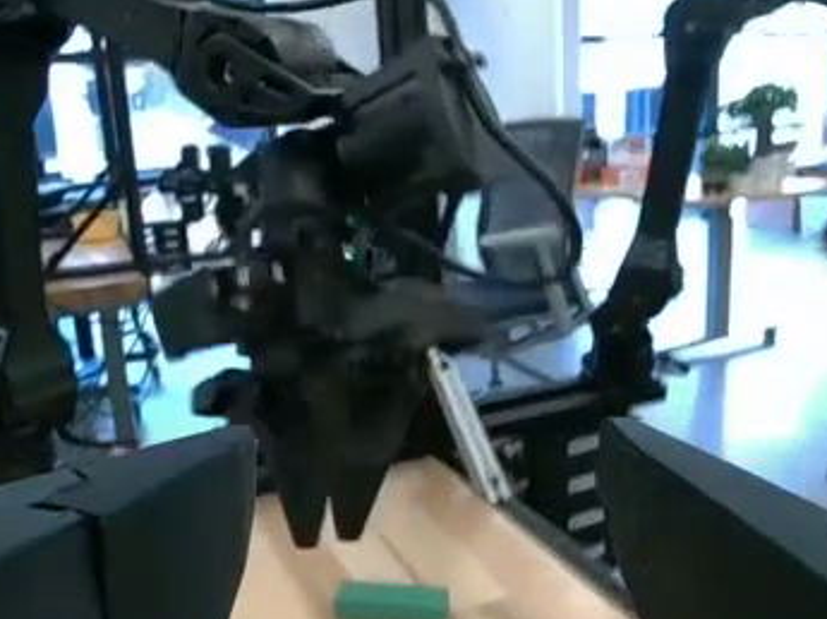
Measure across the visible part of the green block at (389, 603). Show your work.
Real size ≈ 7.6 cm
Edges: (334, 601), (449, 606)
Size in the image = √((449 - 334)² + (606 - 601)²) = 115 px
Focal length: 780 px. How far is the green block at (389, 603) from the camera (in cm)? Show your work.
Depth = focal length · real size / size in the image = 780 · 7.6 / 115 = 51.5 cm
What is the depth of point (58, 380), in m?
0.621
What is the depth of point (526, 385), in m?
0.859
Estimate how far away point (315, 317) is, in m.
0.351
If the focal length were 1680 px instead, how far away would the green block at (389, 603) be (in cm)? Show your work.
Depth = focal length · real size / size in the image = 1680 · 7.6 / 115 = 111.0 cm
